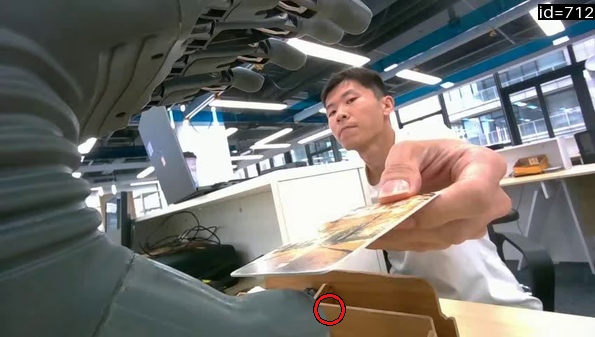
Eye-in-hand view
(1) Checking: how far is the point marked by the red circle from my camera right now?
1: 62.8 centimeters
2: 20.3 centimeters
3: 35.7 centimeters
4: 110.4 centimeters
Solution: 2
